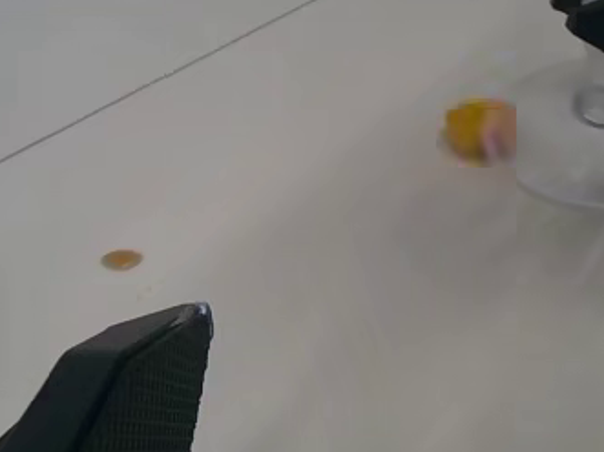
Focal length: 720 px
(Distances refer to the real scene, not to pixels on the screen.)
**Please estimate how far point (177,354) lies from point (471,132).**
8.1 inches.

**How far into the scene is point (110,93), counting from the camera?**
12.2 inches.

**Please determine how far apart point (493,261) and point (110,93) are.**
6.9 inches.

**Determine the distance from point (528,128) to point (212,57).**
5.6 inches.

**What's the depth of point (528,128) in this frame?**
10.7 inches.

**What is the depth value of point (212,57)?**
12.9 inches.

